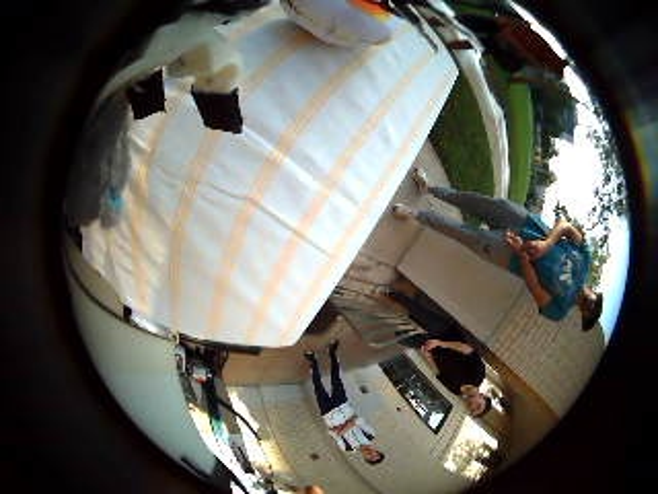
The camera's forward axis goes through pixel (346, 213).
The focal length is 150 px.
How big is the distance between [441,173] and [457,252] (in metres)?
0.84

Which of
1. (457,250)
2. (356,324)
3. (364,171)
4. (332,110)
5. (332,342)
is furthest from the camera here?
(332,342)

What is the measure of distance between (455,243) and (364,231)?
1.46 meters

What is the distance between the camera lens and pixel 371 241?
4.275ft

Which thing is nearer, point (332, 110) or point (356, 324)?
point (332, 110)

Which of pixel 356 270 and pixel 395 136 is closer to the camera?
pixel 395 136

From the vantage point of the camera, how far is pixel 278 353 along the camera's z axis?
4.505ft

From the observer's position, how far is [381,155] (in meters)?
0.19

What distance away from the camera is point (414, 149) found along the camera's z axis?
0.689 ft

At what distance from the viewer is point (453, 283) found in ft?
3.67

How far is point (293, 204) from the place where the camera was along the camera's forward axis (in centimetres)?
16.1

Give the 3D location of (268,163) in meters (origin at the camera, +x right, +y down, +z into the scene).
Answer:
(-0.072, -0.061, 0.133)

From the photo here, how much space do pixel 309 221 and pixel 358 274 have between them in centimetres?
131.4

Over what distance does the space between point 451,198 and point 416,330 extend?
1.10 m

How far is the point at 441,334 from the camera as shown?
0.97m

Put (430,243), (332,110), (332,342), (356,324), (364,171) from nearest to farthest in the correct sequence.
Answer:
(332,110) → (364,171) → (356,324) → (430,243) → (332,342)

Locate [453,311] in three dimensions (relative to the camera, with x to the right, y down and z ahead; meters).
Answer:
(0.936, 0.716, 1.009)

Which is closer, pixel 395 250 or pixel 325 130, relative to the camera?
pixel 325 130

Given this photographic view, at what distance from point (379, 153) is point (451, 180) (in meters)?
1.87

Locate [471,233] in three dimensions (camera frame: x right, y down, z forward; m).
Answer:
(0.905, 0.046, 0.873)

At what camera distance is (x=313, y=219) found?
0.18 metres

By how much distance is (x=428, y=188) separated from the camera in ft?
4.21

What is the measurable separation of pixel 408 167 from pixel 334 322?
0.85 metres
